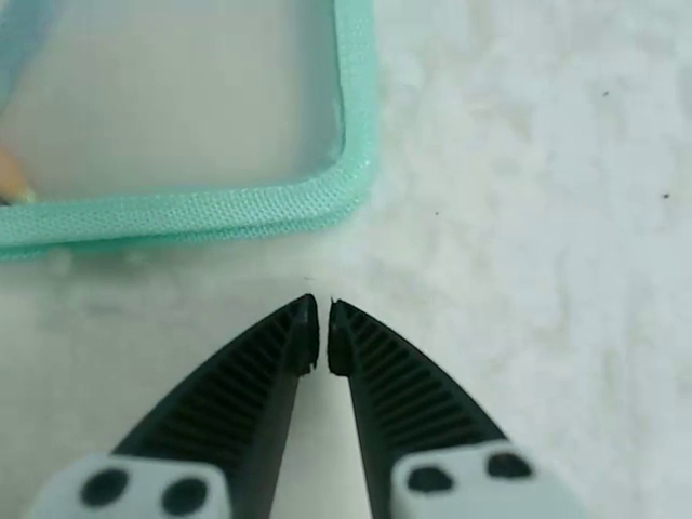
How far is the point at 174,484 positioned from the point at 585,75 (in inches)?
7.12

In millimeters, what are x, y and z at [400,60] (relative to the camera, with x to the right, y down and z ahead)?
(16, -71, 175)

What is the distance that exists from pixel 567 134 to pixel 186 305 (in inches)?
5.68

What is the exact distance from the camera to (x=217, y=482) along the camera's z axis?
0.076 m

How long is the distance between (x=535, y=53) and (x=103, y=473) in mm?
180

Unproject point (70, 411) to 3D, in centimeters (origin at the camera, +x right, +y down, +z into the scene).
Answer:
(-9.0, 4.8, 15.5)

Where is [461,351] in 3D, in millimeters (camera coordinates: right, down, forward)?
(36, 31, 165)

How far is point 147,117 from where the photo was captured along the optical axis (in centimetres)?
16.5

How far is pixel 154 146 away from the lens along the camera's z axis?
164mm

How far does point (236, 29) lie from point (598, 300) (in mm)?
155

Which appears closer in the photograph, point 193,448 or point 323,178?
point 193,448

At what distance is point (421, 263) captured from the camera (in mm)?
168

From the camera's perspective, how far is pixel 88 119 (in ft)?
0.539

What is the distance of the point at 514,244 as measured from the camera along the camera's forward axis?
0.557ft

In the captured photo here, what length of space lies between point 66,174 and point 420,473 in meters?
0.149

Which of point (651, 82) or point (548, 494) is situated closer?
point (548, 494)

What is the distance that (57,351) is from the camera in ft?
0.515

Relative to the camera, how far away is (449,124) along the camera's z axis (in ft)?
0.569

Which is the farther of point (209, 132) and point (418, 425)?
point (209, 132)

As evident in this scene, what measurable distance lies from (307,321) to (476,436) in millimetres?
55

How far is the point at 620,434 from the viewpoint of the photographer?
6.38 inches
